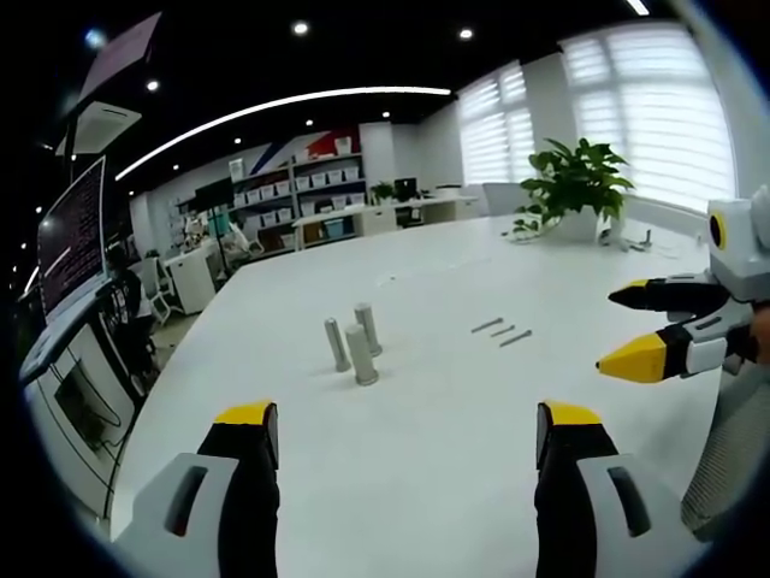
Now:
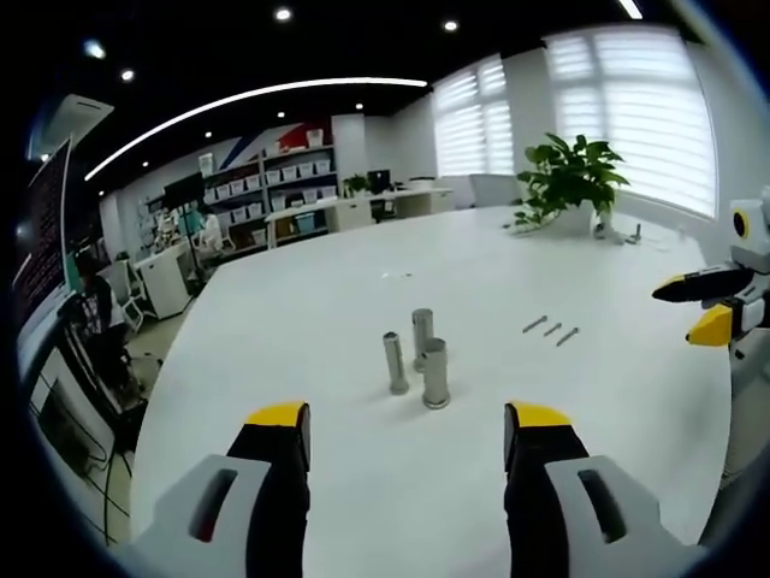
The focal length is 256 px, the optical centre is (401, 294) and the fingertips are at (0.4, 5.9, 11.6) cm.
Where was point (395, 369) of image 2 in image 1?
[338, 351]
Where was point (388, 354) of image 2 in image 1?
[330, 339]
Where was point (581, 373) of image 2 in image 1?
[515, 374]
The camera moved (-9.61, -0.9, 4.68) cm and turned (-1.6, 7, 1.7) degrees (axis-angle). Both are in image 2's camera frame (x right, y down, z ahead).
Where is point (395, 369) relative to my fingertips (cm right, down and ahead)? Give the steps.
Match in image 1: (338, 351)
Lens distortion: small
Without the rotation = (338, 351) rotated by (1.6, -7, -1.7) degrees = (306, 348)
Shift in x = 306 - 395 = -89 px
Pixels from centre = 306 - 401 = -95 px
Depth = (focal length * move right - pixels from centre * move ahead) / shift = (256 * (-9.61) - (-95) * 4.68) / (-89) = (-2460.16 - (-444.6)) / (-89) = -2015.56 / (-89) = 22.6 cm
Right of the camera: about -0.5 cm
Down from the camera: about 6.8 cm
Offset = (right, down, depth) - fingertips = (-0.5, 6.8, 22.6) - (0.4, 5.9, 11.6) = (-0.9, 0.9, 11.0) cm
Between the fingers? no
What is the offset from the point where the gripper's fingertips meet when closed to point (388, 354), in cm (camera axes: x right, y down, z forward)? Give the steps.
Match in image 1: (330, 339)
Lens distortion: small
Without the rotation = (330, 339) rotated by (1.6, -7, -1.7) degrees = (297, 336)
Shift in x = 297 - 388 = -91 px
Pixels from centre = 297 - 401 = -104 px
Depth = (focal length * move right - pixels from centre * move ahead) / shift = (256 * (-9.61) - (-104) * 4.68) / (-91) = (-2460.16 - (-486.72)) / (-91) = -1973.44 / (-91) = 21.7 cm
Right of the camera: about -1.2 cm
Down from the camera: about 5.2 cm
Offset = (right, down, depth) - fingertips = (-1.2, 5.2, 21.7) - (0.4, 5.9, 11.6) = (-1.6, -0.7, 10.1) cm
Between the fingers? no
